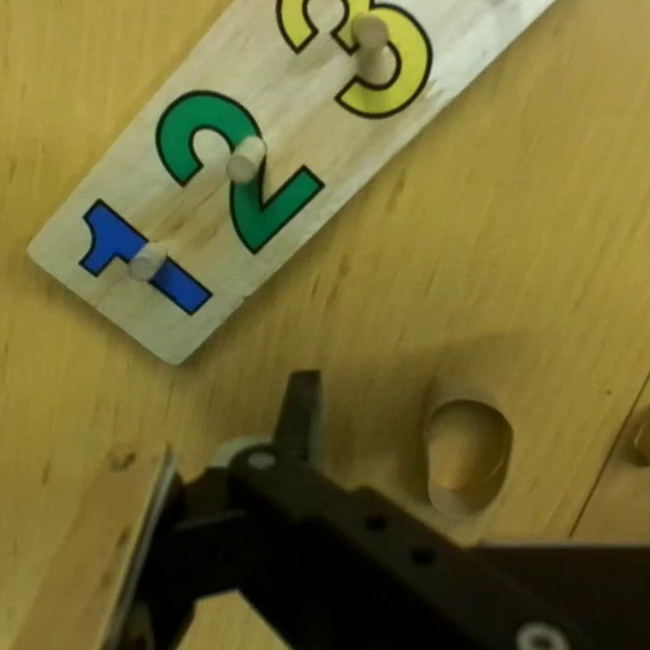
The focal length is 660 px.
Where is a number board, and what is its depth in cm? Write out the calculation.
Location: (277, 82)
Opposite edges: (203, 38), (354, 193)
Size in pixels = sqrt((354 - 203)**2 + (193 - 38)**2) = 216 px
Physical size ~ 5.2 cm
Distance = focal length * physical size / size in pixels = 660 * 5.2 / 216 = 15.9 cm
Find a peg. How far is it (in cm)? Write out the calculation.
Location: (249, 154)
Opposite edges: (235, 182), (257, 137)
Size in pixels = sqrt((257 - 235)**2 + (182 - 137)**2) = 50 px
Physical size ~ 1.3 cm
Distance = focal length * physical size / size in pixels = 660 * 1.3 / 50 = 17.2 cm
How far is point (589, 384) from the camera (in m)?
0.217
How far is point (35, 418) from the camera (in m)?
0.218
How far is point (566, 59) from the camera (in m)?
0.174
